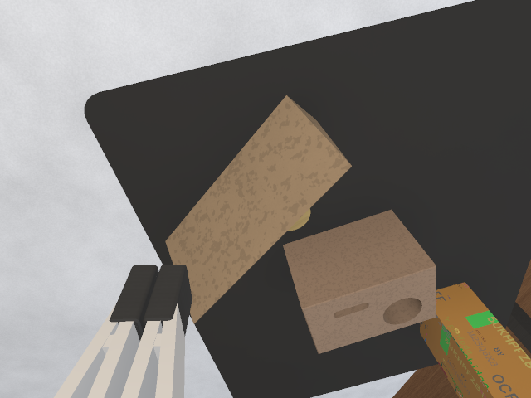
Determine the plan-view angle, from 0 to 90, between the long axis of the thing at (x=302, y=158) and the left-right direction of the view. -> Approximately 50°.
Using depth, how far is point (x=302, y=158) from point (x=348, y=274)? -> Approximately 0.08 meters.
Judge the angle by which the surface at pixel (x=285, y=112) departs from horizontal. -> Approximately 67°.
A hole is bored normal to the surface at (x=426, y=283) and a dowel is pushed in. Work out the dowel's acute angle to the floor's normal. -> Approximately 0°.
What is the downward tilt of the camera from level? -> Approximately 55°.
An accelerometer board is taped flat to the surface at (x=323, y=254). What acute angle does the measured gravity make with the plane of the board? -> Approximately 0°.
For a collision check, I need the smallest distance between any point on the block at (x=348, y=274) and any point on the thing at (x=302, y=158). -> Approximately 0.04 meters.
